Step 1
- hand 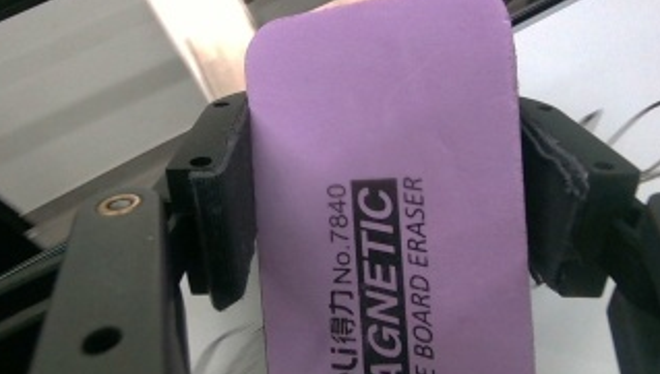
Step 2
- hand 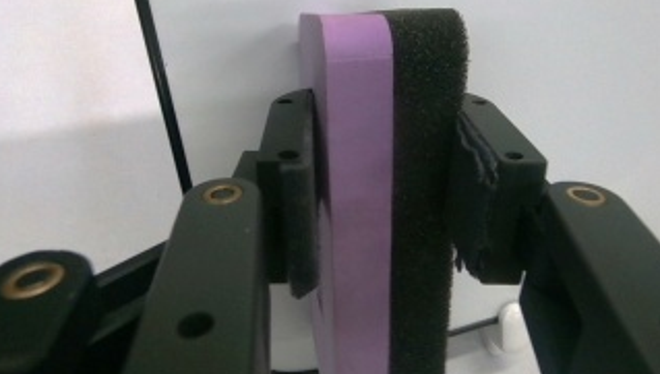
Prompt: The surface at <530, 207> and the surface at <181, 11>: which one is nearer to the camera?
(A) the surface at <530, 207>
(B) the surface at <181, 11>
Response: A

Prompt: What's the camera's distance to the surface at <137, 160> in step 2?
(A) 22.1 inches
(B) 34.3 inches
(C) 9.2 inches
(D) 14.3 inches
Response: C

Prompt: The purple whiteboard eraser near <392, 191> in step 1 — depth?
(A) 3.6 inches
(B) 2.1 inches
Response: A

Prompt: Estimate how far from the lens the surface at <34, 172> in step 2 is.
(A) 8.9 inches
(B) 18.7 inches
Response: A

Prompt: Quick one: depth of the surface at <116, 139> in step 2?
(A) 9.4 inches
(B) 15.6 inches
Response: A

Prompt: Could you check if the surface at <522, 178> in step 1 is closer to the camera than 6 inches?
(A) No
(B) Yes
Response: B

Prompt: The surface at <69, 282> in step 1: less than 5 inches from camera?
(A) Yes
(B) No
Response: A

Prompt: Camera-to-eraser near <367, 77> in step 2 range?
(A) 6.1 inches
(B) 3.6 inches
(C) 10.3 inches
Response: B

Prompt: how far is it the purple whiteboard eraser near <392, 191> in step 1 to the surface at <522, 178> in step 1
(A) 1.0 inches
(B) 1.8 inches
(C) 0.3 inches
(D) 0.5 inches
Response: A

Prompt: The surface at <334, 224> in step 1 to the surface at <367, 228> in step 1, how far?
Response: 0.3 inches

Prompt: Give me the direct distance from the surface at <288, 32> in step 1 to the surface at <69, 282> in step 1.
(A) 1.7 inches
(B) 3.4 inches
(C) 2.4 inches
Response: C

